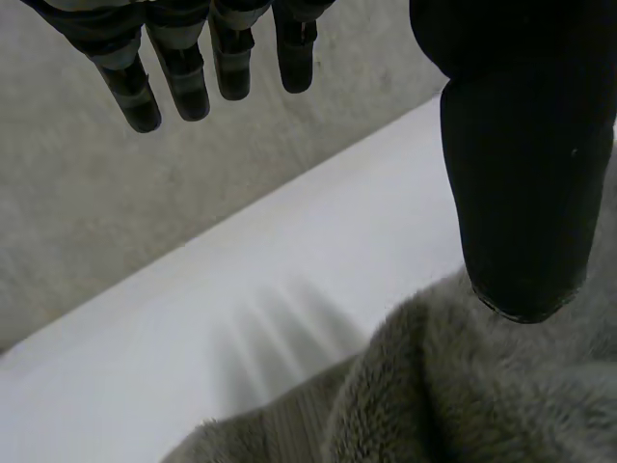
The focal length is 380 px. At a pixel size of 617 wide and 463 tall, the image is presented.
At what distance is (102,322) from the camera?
1.566 feet

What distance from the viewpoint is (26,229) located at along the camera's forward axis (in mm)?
533

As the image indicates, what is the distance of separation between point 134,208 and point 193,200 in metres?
0.09

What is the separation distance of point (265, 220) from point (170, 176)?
0.17m

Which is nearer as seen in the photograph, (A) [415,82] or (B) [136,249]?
(B) [136,249]

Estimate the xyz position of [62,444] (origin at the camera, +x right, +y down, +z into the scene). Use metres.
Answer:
(-0.196, 0.166, 0.297)

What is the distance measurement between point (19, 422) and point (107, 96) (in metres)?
0.41

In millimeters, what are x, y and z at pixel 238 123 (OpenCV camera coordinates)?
(-115, -180, 613)

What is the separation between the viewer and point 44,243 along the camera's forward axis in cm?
54.6

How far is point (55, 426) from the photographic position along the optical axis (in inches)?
12.65

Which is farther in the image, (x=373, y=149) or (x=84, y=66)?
(x=373, y=149)

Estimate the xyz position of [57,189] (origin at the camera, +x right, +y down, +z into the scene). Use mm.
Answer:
(-361, -65, 537)

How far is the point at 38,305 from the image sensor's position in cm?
56.0

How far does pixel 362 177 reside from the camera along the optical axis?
1.754 ft

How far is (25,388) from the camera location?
1.352 feet

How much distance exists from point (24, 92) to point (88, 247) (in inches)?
8.84

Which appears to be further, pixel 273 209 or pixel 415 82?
pixel 415 82

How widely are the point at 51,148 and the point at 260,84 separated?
0.32 metres

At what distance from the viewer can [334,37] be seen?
0.64 metres

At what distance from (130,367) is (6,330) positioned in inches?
13.49

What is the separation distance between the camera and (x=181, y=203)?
0.61 meters
